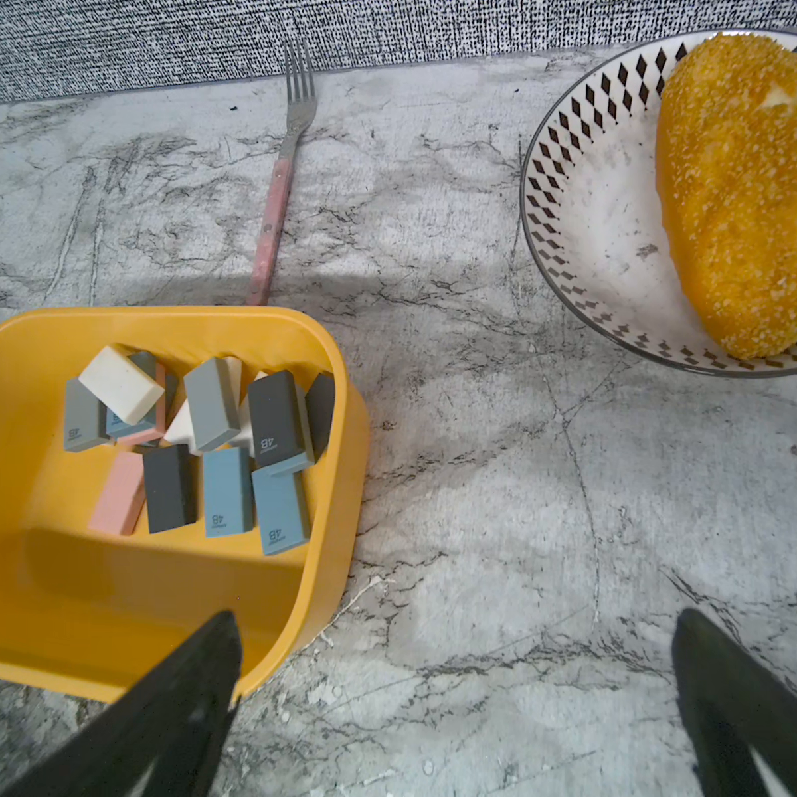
> Robot, how far are your fingertips from the dark eraser at x=170, y=463? A rough figure will do. Say it as you would aloud.
Twenty-four centimetres
> pointing at the patterned bowl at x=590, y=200: required horizontal and vertical move
A rough figure will do. Say it as you would aloud.
Right by eight centimetres, then up by six centimetres
> how far do the fingers have to go forward to get to the pink-handled fork
A rough figure will do. Say it as you would aloud.
Thirty-seven centimetres
> Robot, how far forward along the gripper's axis is the patterned bowl from your fingertips? A rough figure will do. Say it as you would aloud.
Twenty-three centimetres
> Where is the pink-handled fork left-right relative to the gripper fingers, and how far? A rough figure will do. Say it as you would aloud.
Left by thirteen centimetres
> I need to know whether the crusty bun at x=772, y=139 is less than 38 centimetres from the hand's fingertips. True or false?
True
